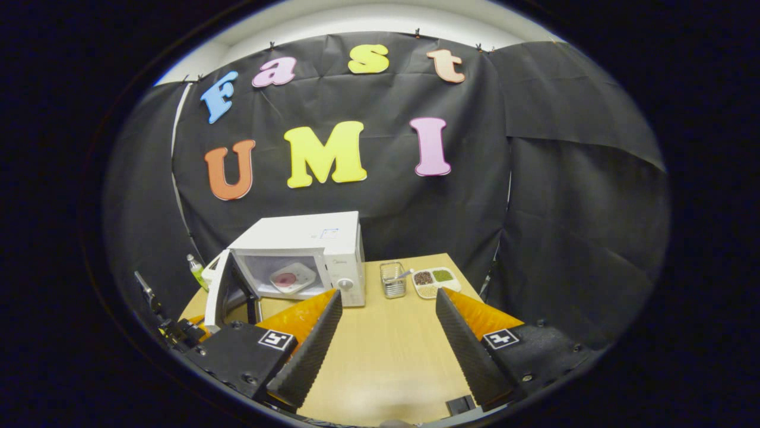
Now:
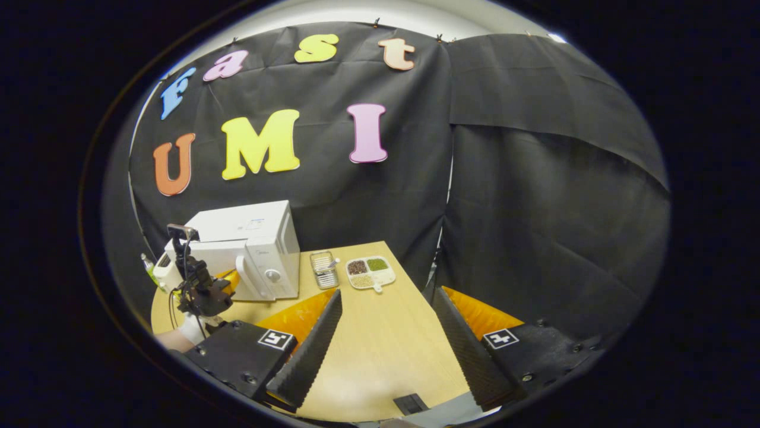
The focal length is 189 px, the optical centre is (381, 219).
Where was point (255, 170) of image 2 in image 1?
[322, 179]
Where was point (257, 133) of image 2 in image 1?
[323, 143]
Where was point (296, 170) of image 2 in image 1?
[363, 181]
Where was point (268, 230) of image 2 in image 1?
[344, 240]
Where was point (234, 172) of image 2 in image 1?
[300, 180]
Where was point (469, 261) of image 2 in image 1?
[524, 273]
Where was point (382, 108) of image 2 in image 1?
[443, 122]
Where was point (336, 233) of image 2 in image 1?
[401, 244]
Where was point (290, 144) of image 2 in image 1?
[356, 155]
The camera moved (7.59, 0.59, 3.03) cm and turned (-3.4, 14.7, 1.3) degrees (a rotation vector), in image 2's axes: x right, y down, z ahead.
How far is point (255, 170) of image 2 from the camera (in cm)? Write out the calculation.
Match in image 1: (322, 179)
Lens distortion: too large to triangulate
Depth ≈ 64.0 cm
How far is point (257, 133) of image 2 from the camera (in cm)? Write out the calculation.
Match in image 1: (323, 143)
Lens distortion: too large to triangulate
Depth ≈ 58.1 cm
